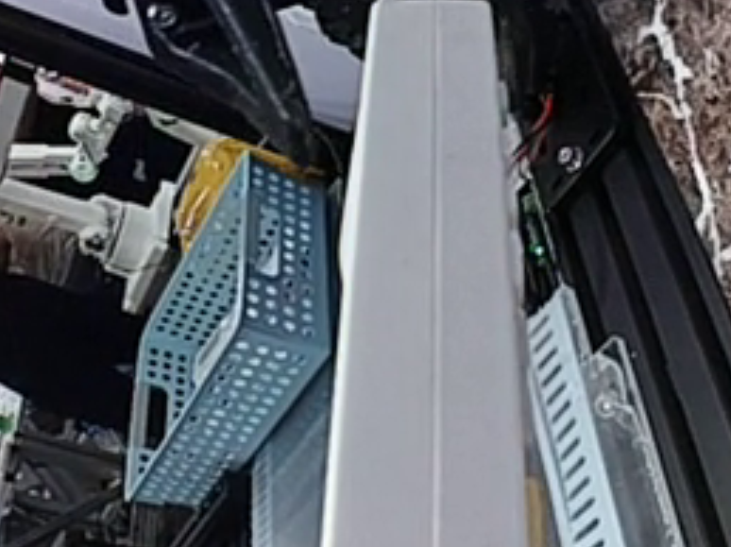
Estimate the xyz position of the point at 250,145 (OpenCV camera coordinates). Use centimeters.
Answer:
(-9.9, -10.9, 82.9)

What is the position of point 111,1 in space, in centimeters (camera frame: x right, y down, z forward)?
(-6.4, -6.7, 22.9)

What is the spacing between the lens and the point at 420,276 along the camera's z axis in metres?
0.11

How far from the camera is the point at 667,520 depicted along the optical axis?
1.194 feet

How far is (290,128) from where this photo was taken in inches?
6.41

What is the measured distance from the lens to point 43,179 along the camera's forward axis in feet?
4.40

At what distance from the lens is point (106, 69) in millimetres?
761

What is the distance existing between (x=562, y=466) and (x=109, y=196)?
1.09 m

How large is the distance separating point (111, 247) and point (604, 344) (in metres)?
1.06

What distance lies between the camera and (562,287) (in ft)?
1.58

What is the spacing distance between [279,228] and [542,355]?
354 millimetres

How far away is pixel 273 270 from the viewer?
75.3 centimetres

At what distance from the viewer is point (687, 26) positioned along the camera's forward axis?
44.9 cm

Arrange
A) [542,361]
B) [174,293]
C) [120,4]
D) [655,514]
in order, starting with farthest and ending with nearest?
[174,293] → [542,361] → [655,514] → [120,4]

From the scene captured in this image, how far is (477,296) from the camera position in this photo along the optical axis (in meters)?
0.11

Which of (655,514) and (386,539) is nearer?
(386,539)

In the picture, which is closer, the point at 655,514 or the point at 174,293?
the point at 655,514

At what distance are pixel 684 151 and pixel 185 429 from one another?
1.657 feet

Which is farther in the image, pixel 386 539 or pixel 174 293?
pixel 174 293

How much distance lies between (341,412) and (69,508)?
3419 mm

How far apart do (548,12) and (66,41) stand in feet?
1.33

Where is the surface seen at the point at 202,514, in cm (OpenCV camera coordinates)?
(-14.7, 21.8, 85.3)

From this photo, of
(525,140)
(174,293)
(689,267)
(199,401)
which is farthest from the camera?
(174,293)
